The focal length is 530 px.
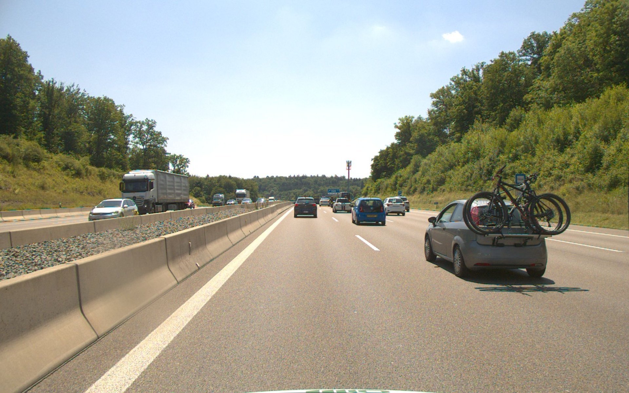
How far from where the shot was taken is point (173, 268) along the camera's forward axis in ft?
30.2

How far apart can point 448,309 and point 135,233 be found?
7906 mm

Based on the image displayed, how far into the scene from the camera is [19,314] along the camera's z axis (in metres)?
4.28

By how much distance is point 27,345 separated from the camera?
4363 millimetres

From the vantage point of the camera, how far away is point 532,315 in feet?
22.7

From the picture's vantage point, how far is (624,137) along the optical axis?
1588 inches

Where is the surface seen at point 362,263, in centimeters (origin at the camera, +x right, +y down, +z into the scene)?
(99, 153, 1210)

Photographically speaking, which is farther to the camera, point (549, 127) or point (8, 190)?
point (8, 190)

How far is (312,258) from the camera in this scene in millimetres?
13036

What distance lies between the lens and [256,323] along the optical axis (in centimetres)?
639

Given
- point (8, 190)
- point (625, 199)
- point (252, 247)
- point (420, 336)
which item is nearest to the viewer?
point (420, 336)

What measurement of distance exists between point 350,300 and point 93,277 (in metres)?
3.55

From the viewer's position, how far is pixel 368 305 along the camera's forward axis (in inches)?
296

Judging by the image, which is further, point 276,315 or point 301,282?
point 301,282

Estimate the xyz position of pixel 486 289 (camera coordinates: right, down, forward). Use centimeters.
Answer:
(278, 153, 879)

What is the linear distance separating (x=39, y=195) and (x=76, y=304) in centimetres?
6481

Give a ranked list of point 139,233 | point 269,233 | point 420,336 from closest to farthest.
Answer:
point 420,336, point 139,233, point 269,233

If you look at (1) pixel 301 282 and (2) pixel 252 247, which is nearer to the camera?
(1) pixel 301 282

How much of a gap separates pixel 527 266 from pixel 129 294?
6095 millimetres

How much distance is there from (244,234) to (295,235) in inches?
82.0

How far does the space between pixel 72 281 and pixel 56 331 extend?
609 mm

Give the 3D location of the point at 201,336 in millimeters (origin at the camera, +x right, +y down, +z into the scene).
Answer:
(-1286, 1485, 5739)

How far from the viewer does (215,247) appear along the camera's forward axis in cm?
1327
